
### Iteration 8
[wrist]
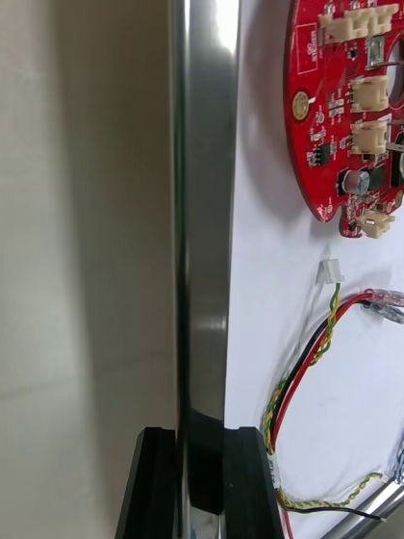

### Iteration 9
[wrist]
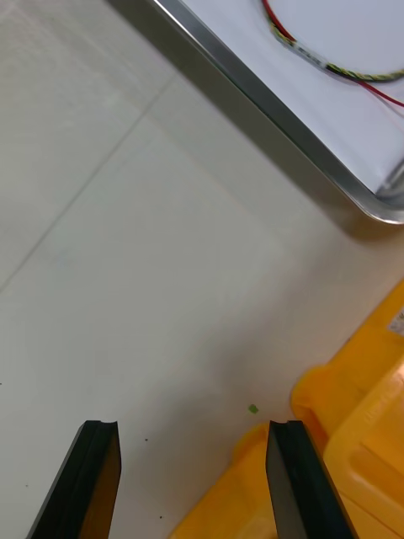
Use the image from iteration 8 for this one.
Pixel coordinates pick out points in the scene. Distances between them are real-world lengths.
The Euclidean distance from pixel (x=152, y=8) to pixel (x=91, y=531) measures 20.0 cm.
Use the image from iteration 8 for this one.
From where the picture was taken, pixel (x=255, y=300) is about 16.2 cm away.
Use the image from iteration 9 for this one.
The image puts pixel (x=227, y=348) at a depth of 23.4 cm.
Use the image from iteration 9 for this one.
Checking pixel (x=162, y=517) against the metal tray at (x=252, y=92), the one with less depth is the metal tray at (x=252, y=92).
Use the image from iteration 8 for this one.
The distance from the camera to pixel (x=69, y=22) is 9.3 cm.
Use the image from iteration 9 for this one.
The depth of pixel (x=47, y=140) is 20.2 cm.
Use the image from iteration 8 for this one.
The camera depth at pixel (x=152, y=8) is 9.9 cm.
